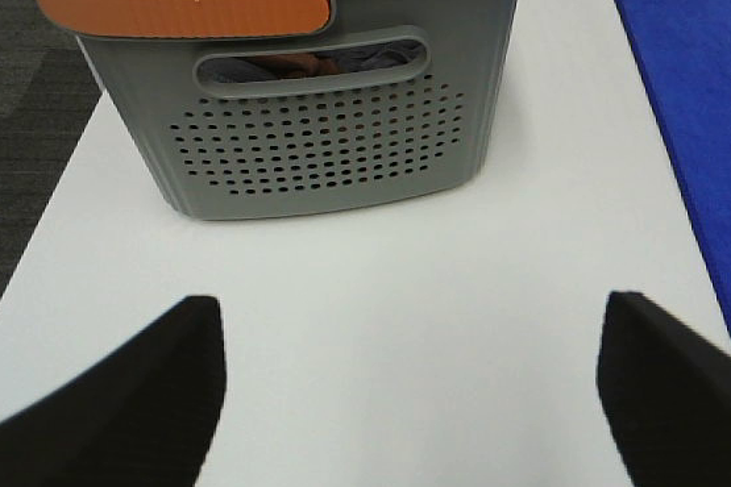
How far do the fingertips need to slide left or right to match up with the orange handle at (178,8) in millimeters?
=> left 101 mm
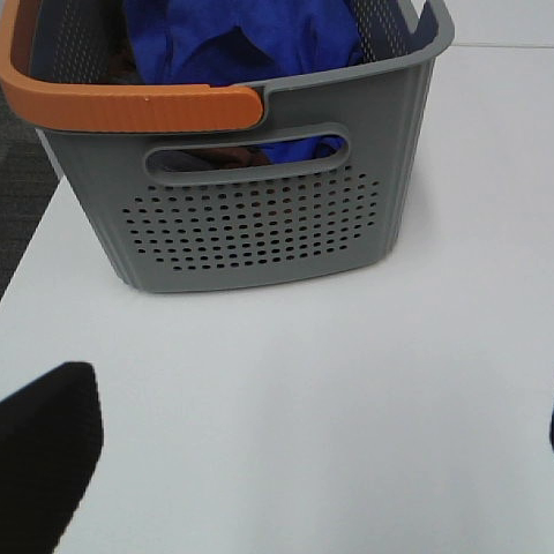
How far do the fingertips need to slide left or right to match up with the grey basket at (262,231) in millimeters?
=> left 41 mm
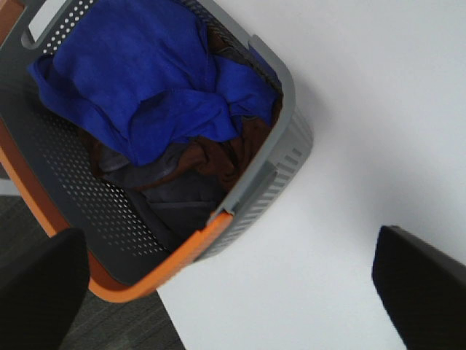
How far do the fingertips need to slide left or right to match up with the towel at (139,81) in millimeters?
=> left 120 mm
